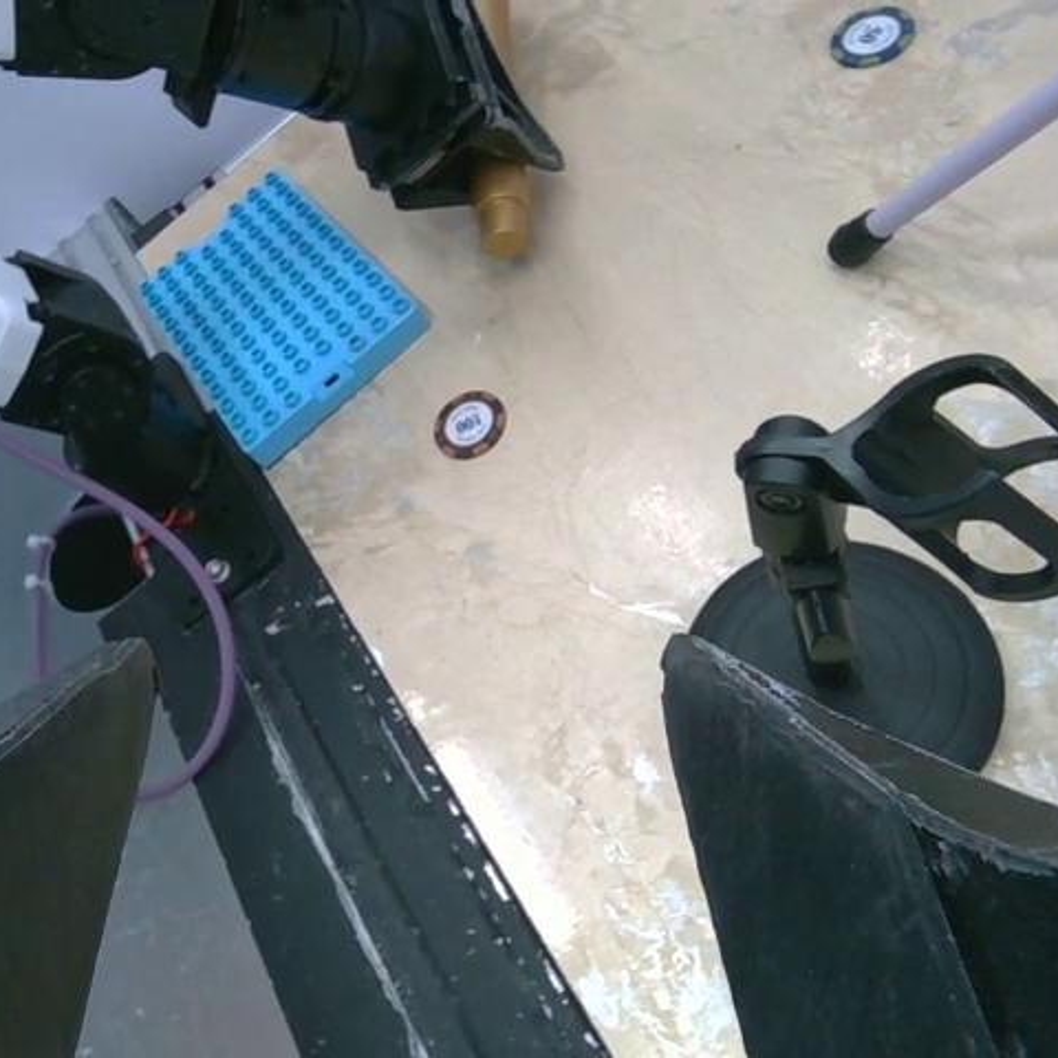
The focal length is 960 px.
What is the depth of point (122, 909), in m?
0.47
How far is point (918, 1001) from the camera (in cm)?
7.3
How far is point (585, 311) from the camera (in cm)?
50.4
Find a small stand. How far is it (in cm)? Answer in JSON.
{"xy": [902, 463], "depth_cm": 21.3}
